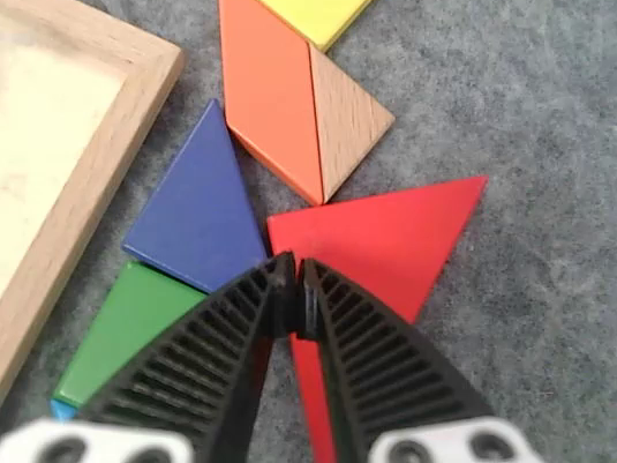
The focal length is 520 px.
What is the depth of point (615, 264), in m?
0.165
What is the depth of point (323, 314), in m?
0.106
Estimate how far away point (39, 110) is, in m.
0.143
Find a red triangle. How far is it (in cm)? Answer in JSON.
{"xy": [390, 243], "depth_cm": 14.8}
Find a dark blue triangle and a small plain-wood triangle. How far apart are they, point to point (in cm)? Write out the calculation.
Dark blue triangle: pixel (196, 231), depth ≈ 13.9 cm
Small plain-wood triangle: pixel (352, 121), depth ≈ 15.6 cm
Gap across the image ≈ 5.3 cm
Depth gap = 15.6 - 13.9 = 1.7 cm
Straight-line distance = sqrt(gap across the image^2 + depth gap^2) = sqrt(5.3^2 + 1.7^2) = 5.6 cm
